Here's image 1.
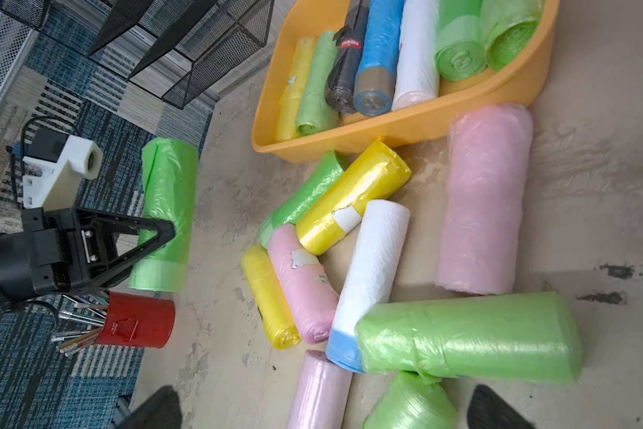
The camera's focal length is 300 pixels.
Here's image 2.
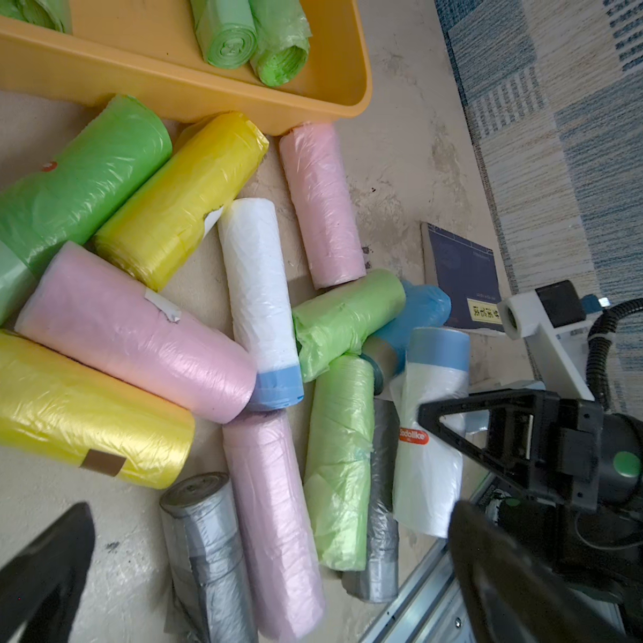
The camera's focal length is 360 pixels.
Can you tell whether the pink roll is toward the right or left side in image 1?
Right

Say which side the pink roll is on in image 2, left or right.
Left

